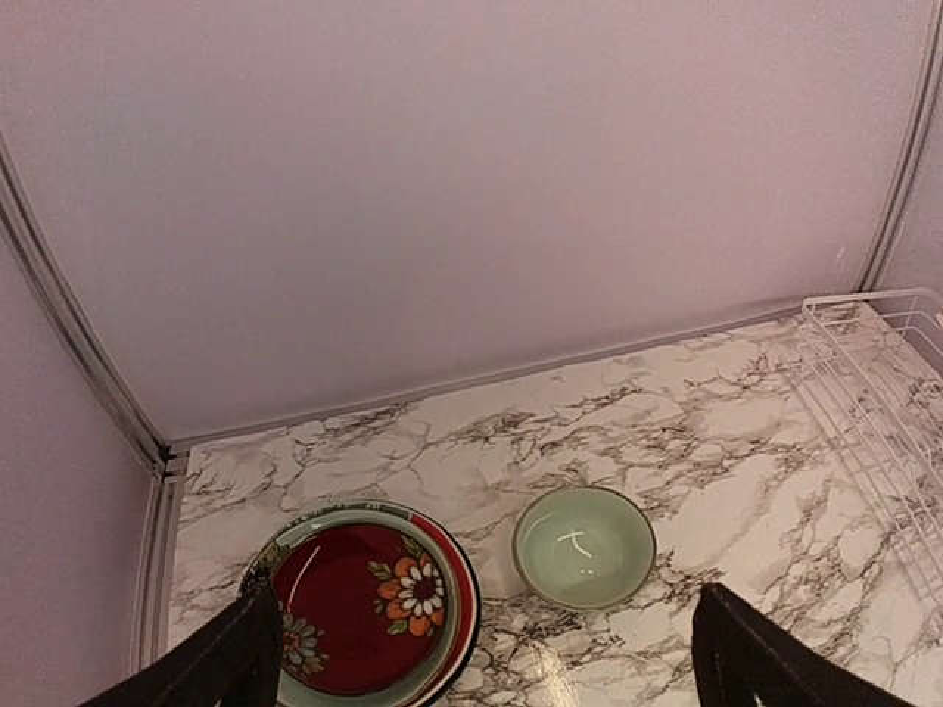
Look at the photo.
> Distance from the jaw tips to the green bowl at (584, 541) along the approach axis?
0.259 meters
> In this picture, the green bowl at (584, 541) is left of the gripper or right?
right
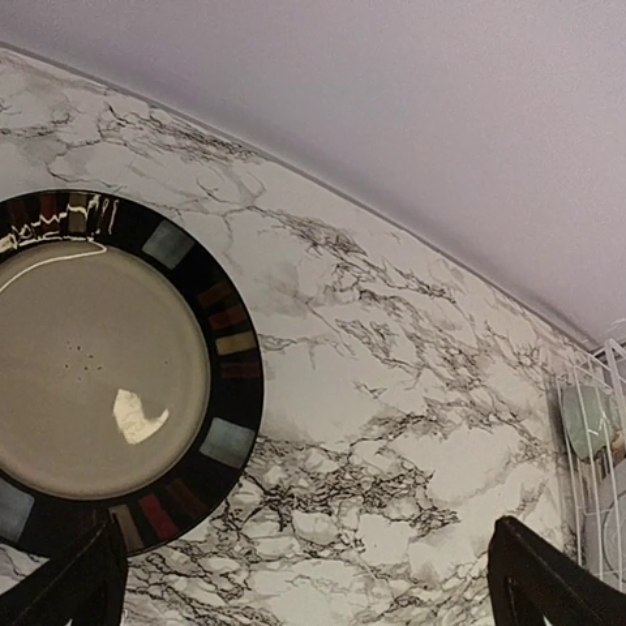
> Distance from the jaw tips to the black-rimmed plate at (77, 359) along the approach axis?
0.140 meters
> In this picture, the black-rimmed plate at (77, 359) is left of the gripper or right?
left
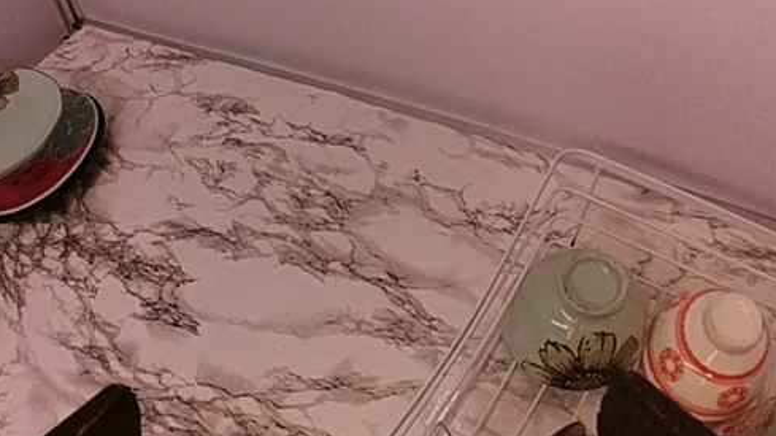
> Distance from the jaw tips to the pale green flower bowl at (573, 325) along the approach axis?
0.192 meters
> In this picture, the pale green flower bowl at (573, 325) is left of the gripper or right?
right
